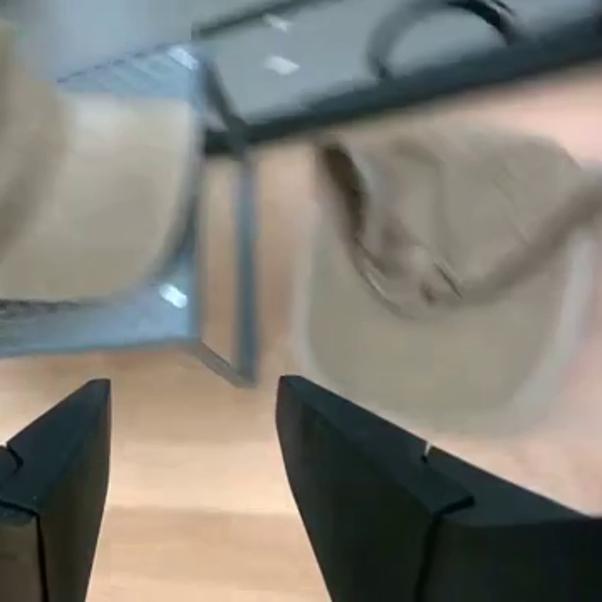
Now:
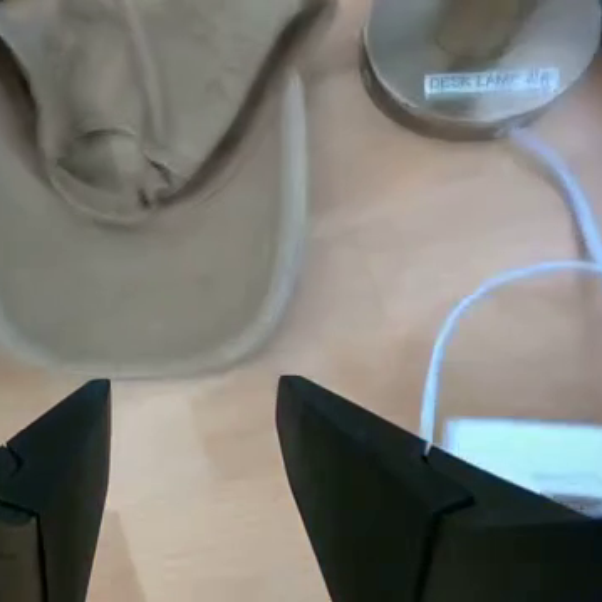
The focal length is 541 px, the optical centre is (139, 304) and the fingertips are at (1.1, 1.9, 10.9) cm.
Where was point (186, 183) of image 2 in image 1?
[468, 292]
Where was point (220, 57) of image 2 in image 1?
[515, 204]
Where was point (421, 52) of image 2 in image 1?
out of view
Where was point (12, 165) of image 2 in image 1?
[338, 249]
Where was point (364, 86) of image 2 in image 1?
out of view
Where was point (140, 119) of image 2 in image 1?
[435, 237]
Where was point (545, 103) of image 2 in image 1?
out of view
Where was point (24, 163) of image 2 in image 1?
[344, 250]
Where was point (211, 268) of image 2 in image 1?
[476, 358]
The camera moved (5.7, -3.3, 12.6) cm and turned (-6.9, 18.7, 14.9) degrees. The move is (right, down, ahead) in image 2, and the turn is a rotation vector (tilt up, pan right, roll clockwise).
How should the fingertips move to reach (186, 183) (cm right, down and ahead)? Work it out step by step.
In image 1: (468, 292)
Lens distortion: too large to triangulate
Depth: about 26.8 cm
Right of the camera = (x - centre x) * depth / focal length = (186 - 139) * 26.8 / 541 = 2.3 cm
Down from the camera = (y - centre y) * depth / focal length = (183 - 304) * 26.8 / 541 = -6.0 cm
Offset = (right, down, depth) - fingertips = (2.3, -6.0, 26.8) - (1.1, 1.9, 10.9) = (1.2, -7.9, 15.9) cm
Between the fingers? no
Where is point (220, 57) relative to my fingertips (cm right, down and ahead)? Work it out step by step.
In image 1: (515, 204)
Lens distortion: too large to triangulate
Depth: about 28.1 cm
Right of the camera = (x - centre x) * depth / focal length = (220 - 139) * 28.1 / 541 = 4.2 cm
Down from the camera = (y - centre y) * depth / focal length = (57 - 304) * 28.1 / 541 = -12.8 cm
Offset = (right, down, depth) - fingertips = (4.2, -12.8, 28.1) - (1.1, 1.9, 10.9) = (3.1, -14.7, 17.2) cm
Between the fingers? no
